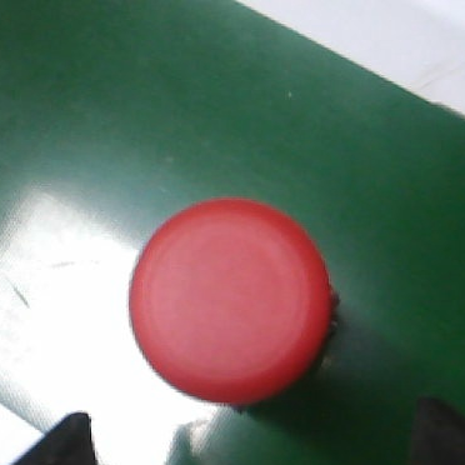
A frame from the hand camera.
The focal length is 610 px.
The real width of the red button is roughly 3 cm.
